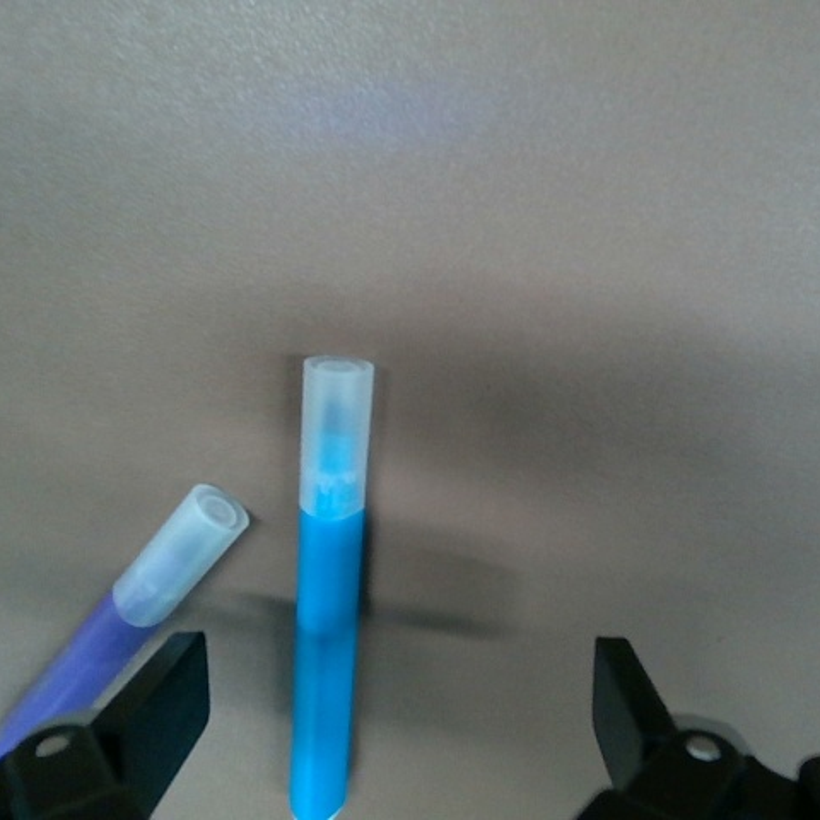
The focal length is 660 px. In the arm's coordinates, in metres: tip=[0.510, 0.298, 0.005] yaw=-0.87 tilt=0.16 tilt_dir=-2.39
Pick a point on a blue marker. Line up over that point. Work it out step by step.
Blue marker: at (335, 383)
Where the gripper would land: (409, 633)
Gap right in the picture ≈ -0.014 m
Gap up in the picture ≈ 0.068 m
Picture right, in the arm's axes = (cos(yaw), sin(yaw)) = (cos(-0.87), sin(-0.87)) = (0.645, -0.764)
Picture up, in the arm's axes = (-sin(yaw), cos(yaw)) = (0.764, 0.645)
Move = gap right * picture right + gap up * picture up = -0.014 * (0.645, -0.764) + 0.068 * (0.764, 0.645) = (0.043, 0.055) m
Target = tip + move = (0.510, 0.298) + (0.043, 0.055) = (0.553, 0.353) m
Length of the move = sqrt(0.043^2 + 0.055^2) = 0.070 m
Already lined up (within 0.02 m)? 0.070 >= 0.02, so no
